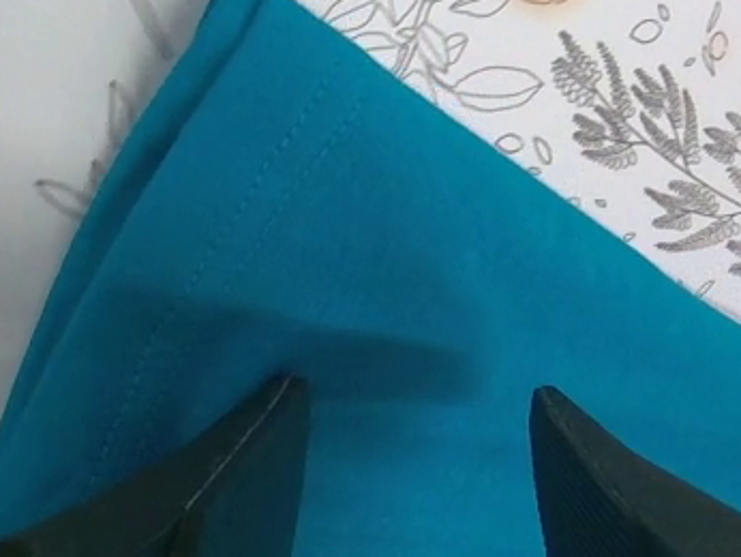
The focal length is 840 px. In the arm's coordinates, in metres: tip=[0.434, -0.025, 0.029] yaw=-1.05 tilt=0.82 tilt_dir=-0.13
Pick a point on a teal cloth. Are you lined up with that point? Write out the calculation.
Teal cloth: pixel (294, 217)
Spot straight below the gripper: (375, 382)
Offset right in the image ≈ -0.016 m
Offset up in the image ≈ 0.033 m
Image right, in the arm's axes = (cos(yaw), sin(yaw)) = (cos(-1.05), sin(-1.05)) = (0.498, -0.867)
Image up, in the arm's axes = (-sin(yaw), cos(yaw)) = (0.867, 0.498)
Move = offset right * image right + offset up * image up = -0.016 * (0.498, -0.867) + 0.033 * (0.867, 0.498) = (0.021, 0.030) m
Target = tip + move = (0.434, -0.025) + (0.021, 0.030) = (0.455, 0.005) m
Length of the move = sqrt(0.021^2 + 0.030^2) = 0.037 m
Lined up (within 0.02 m)? 0.037 >= 0.02, so no
